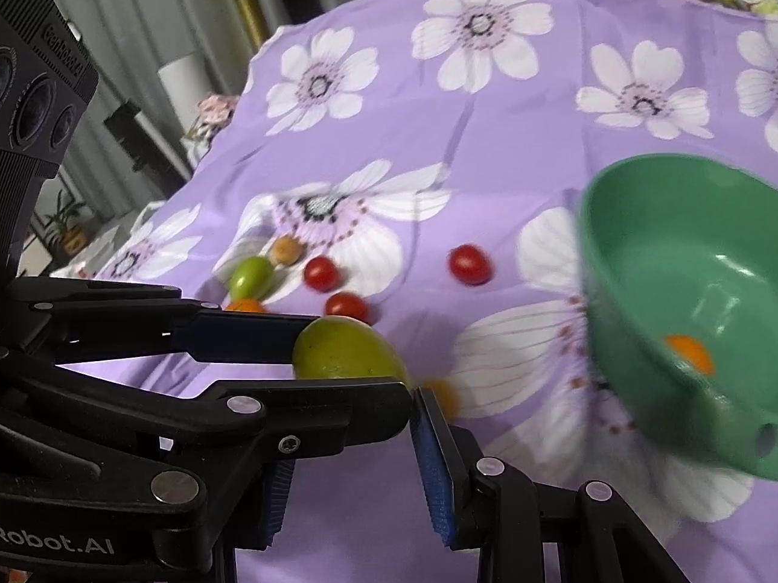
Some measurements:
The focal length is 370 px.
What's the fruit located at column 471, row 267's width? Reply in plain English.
A gripper closing on the fruit located at column 471, row 267 needs an opening of about 31 mm.
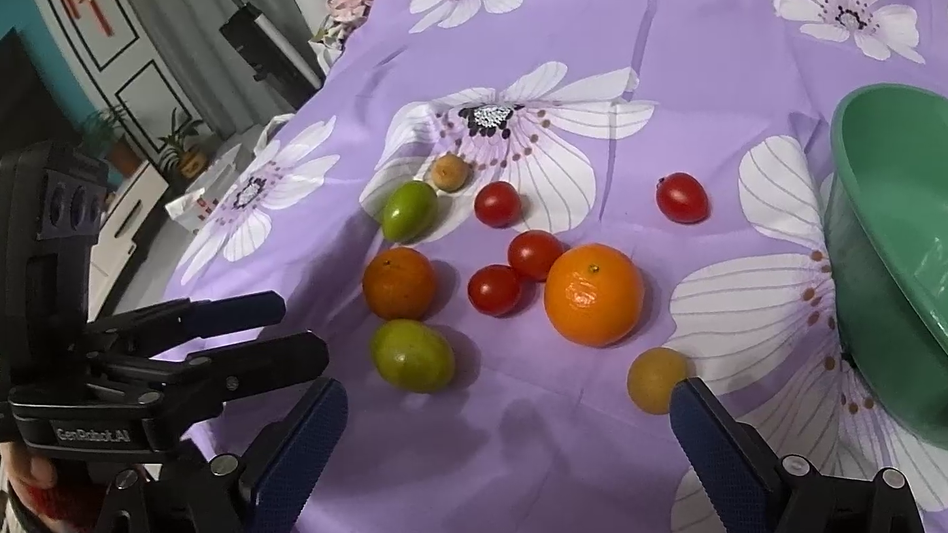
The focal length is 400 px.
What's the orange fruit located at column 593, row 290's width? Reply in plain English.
A gripper closing on the orange fruit located at column 593, row 290 needs an opening of about 43 mm.
